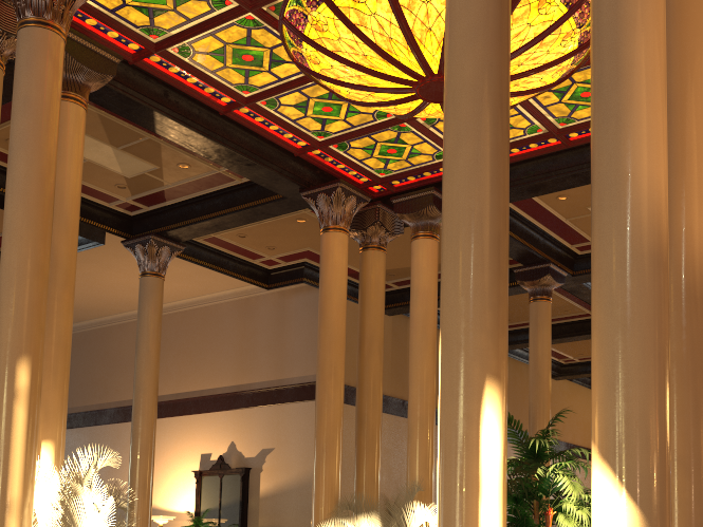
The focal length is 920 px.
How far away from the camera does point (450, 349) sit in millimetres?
4575

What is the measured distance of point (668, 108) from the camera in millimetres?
5136

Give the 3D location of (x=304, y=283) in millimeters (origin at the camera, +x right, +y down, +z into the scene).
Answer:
(-779, 358, 15922)

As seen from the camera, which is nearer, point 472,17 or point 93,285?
point 472,17

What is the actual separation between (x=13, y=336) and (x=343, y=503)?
198 inches

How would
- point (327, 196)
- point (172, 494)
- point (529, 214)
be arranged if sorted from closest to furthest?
point (327, 196) < point (529, 214) < point (172, 494)

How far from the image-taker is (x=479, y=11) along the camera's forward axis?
200 inches

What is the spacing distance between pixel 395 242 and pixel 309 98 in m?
4.65

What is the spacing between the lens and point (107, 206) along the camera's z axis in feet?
44.8

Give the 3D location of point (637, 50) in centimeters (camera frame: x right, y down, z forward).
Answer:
(131, -96, 444)

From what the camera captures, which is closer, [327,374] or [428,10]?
[428,10]

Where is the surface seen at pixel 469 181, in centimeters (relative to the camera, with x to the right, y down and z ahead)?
(59, -41, 479)

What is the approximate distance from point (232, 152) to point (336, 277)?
1919mm

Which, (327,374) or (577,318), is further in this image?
(577,318)

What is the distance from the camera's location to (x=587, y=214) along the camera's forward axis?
44.1 ft

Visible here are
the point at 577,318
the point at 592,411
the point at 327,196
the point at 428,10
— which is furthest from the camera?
the point at 577,318

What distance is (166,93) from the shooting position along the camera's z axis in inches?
407

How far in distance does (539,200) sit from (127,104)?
18.7 ft

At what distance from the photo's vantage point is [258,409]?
1673 centimetres

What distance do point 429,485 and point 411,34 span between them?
17.5 feet

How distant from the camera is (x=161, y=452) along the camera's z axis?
59.1ft

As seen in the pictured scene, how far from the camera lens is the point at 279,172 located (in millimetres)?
11700

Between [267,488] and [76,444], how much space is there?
18.5 ft
